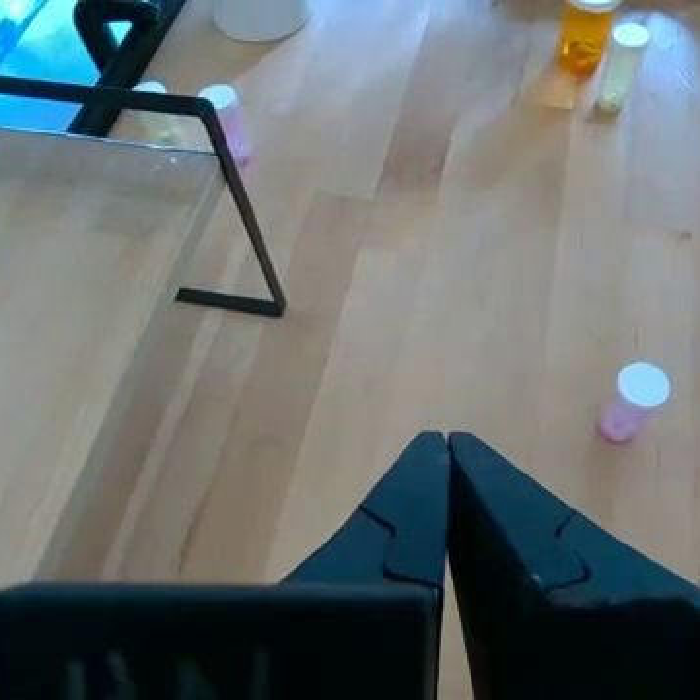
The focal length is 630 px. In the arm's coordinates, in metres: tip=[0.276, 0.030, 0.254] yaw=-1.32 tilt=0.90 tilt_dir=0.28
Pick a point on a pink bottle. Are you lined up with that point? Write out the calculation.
Pink bottle: pixel (644, 387)
Spot straight below the gripper: (426, 650)
Offset right in the image: about 0.117 m
Offset up in the image: about 0.119 m
Image right, in the arm's axes = (cos(yaw), sin(yaw)) = (cos(-1.32), sin(-1.32)) = (0.248, -0.969)
Image up, in the arm's axes = (-sin(yaw), cos(yaw)) = (0.969, 0.248)
Move = offset right * image right + offset up * image up = 0.117 * (0.248, -0.969) + 0.119 * (0.969, 0.248) = (0.144, -0.084) m
New position = tip + move = (0.276, 0.030) + (0.144, -0.084) = (0.420, -0.054) m
Distance to move = sqrt(0.144^2 + (-0.084)^2) = 0.167 m
Lined up (within 0.02 m)? 0.167 >= 0.02, so no
